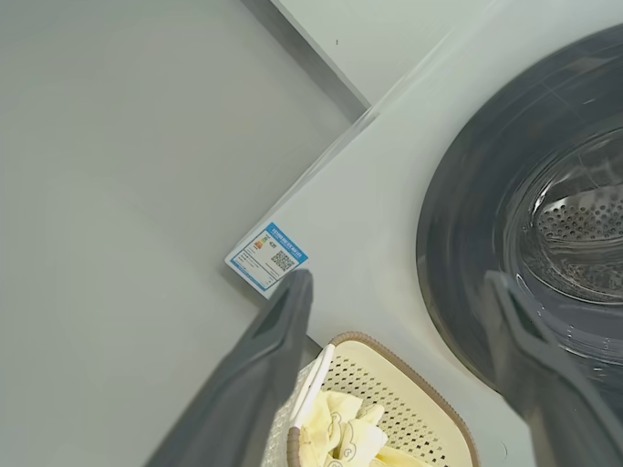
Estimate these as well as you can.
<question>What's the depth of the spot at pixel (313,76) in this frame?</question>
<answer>About 45 in</answer>
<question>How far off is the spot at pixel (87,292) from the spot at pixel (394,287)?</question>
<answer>About 14 in</answer>
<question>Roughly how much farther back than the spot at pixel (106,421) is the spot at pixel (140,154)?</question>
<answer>About 8 in</answer>
